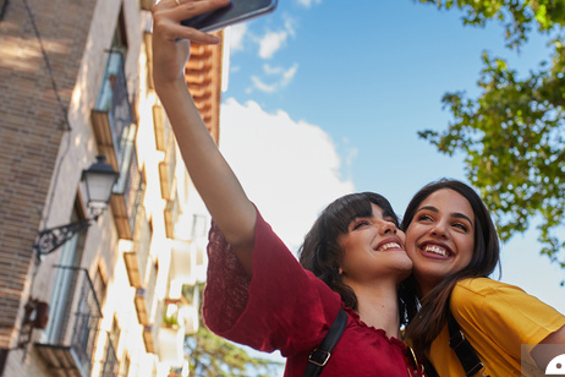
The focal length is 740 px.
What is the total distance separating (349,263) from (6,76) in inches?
362

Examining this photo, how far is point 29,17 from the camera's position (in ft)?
36.9

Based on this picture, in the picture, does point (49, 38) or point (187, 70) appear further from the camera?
point (187, 70)

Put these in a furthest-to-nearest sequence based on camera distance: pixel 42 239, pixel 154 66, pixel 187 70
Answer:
pixel 187 70 > pixel 42 239 > pixel 154 66

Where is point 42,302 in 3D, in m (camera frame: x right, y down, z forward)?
(-3.16, 1.51, 9.92)

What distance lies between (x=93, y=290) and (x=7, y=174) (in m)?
3.12

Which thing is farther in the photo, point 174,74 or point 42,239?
point 42,239

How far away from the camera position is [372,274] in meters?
2.79

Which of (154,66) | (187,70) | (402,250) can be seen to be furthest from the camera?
(187,70)

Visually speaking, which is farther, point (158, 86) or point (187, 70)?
point (187, 70)

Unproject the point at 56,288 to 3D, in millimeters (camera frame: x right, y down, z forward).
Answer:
(-3495, 1551, 11684)

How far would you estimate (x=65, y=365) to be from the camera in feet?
36.7

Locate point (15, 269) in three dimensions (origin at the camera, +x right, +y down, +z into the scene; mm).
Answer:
(-3435, 1051, 9731)

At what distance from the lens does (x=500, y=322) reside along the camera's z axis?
7.39 feet

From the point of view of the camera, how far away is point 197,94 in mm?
23142

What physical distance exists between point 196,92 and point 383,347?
21.1 m

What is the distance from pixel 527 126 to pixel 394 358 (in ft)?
30.4

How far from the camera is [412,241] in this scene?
3.05m

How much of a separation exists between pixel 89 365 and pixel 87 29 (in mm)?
5638

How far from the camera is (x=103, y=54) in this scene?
1276cm

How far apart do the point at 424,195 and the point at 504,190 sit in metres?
8.48

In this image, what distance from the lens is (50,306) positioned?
37.4ft

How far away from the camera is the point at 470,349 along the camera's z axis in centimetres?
239
